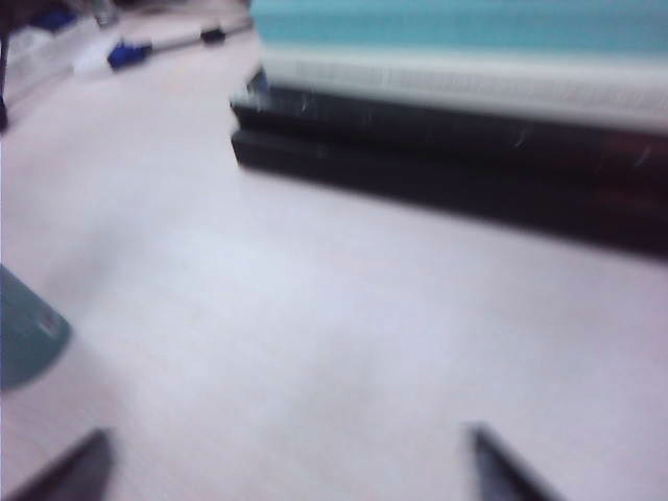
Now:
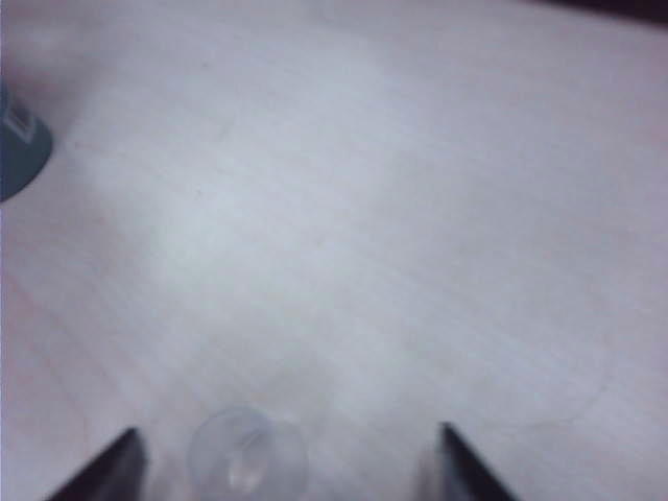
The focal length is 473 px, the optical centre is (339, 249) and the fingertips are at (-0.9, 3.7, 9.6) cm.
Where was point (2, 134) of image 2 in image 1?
[37, 336]
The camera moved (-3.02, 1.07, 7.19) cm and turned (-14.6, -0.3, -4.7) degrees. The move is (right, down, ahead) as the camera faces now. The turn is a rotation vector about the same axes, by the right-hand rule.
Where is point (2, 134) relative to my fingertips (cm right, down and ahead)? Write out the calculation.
Same point in image 1: (37, 336)
Lens distortion: small
Without the rotation = (37, 336) rotated by (14.6, 0.3, 4.7) degrees = (42, 190)
Parallax in y = 190 - 134 = 56 px
Pixels from centre = 190 - 249 = -59 px
Depth = (focal length × move down - pixels from centre × move ahead) / parallax = (473 × 1.07 - (-59) × 7.19) / 56 = (506.11 - (-424.21)) / 56 = 930.32 / 56 = 16.6 cm
Right of the camera = (x - centre x) × depth / focal length = (2 - 339) × 16.6 / 473 = -11.8 cm
Down from the camera = (y - centre y) × depth / focal length = (134 - 249) × 16.6 / 473 = -4.0 cm
Offset = (right, down, depth) - fingertips = (-11.8, -4.0, 16.6) - (-0.9, 3.7, 9.6) = (-10.9, -7.7, 7.0) cm
Is that point where the fingertips would close? no
